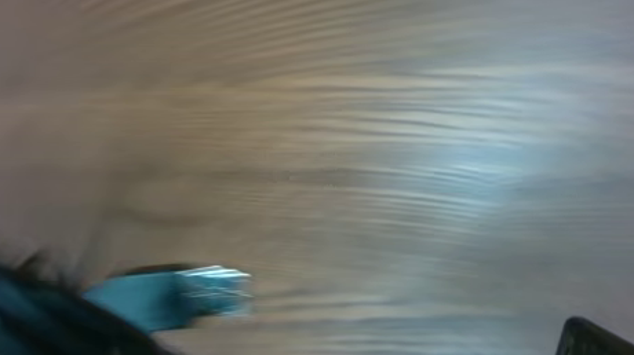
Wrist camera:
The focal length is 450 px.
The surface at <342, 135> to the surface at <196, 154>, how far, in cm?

13.3

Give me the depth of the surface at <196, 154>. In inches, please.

15.4

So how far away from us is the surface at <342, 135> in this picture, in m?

0.339

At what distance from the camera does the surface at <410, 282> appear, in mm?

317

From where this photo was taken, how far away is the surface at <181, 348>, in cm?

39.1

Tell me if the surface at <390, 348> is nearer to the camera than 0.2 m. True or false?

False.

